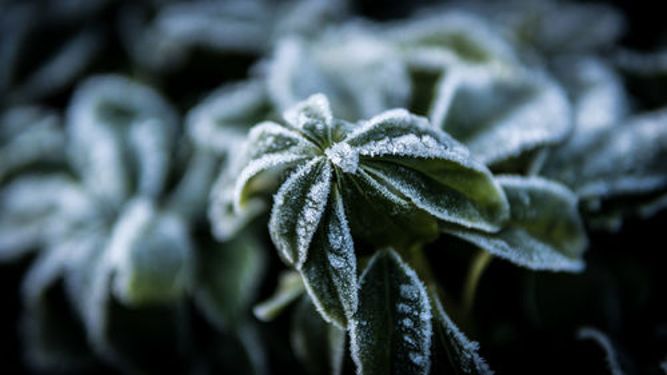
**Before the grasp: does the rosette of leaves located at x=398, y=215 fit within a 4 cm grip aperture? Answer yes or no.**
No.

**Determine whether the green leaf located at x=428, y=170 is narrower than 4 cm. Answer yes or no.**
Yes.

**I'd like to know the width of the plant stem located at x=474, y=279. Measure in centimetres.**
0.3

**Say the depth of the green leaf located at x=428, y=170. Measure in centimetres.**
19.8

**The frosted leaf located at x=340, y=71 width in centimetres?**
2.7

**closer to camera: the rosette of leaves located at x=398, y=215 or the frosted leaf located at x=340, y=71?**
rosette of leaves

